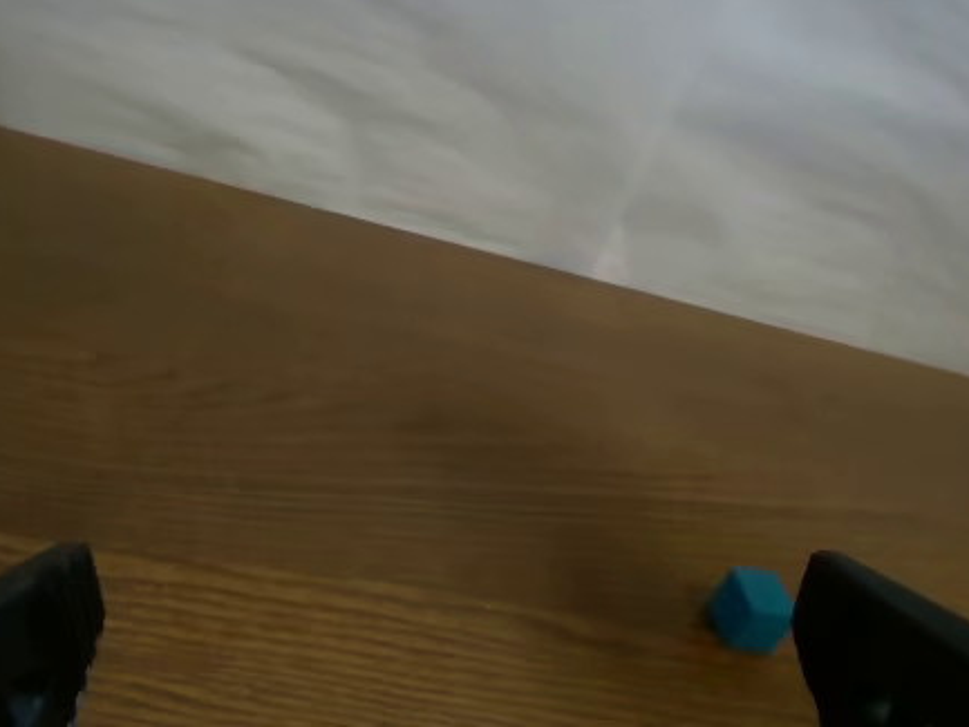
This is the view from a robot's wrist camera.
<question>how far ahead of the gripper tips is the small blue cube near <750, 607> along its axis</question>
<answer>0.179 m</answer>
<question>Is the small blue cube near <750, 607> left or right of the gripper, and by how much?</question>
<answer>right: 0.133 m</answer>
